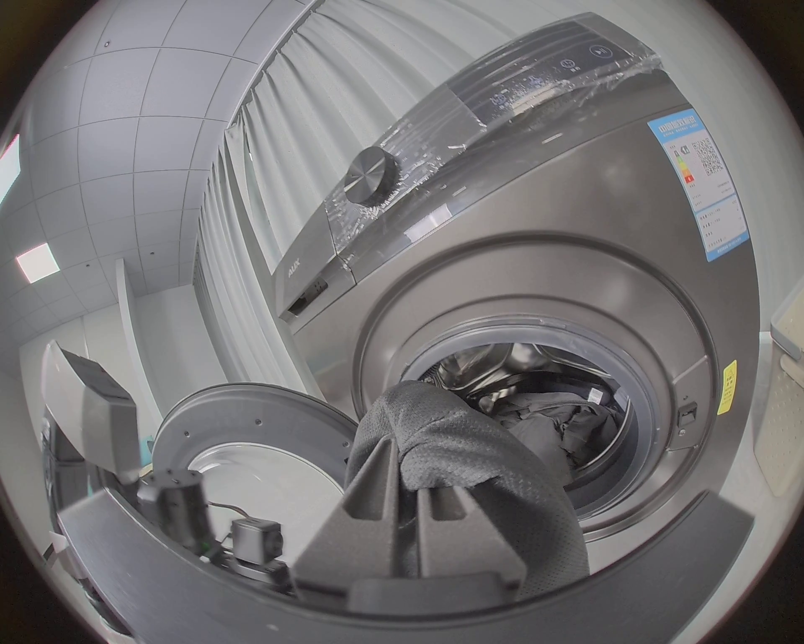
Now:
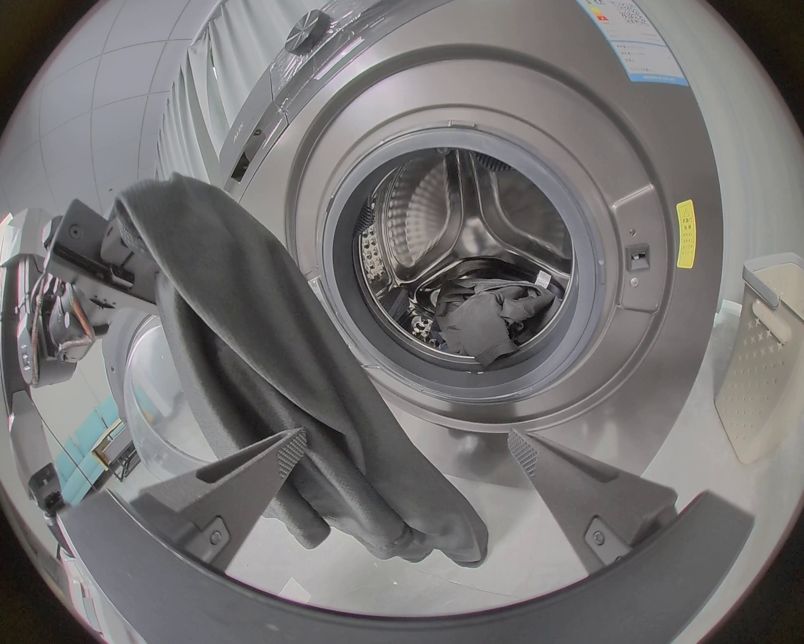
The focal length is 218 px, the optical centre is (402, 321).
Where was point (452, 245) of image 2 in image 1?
[501, 359]
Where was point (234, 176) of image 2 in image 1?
[291, 309]
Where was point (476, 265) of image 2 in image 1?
[525, 376]
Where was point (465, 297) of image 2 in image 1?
[520, 413]
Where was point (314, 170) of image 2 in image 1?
[385, 333]
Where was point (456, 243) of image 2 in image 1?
[505, 357]
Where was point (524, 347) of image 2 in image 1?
[583, 471]
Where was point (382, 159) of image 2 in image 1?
[465, 345]
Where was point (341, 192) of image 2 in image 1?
[418, 364]
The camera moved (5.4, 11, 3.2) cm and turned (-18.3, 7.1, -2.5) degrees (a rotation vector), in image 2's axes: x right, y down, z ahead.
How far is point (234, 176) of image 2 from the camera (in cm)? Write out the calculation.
In image 1: (291, 309)
Lens distortion: too large to triangulate
Estimated depth ≈ 25.9 cm
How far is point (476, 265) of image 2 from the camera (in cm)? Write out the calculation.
In image 1: (525, 376)
Lens distortion: too large to triangulate
Estimated depth ≈ 46.3 cm
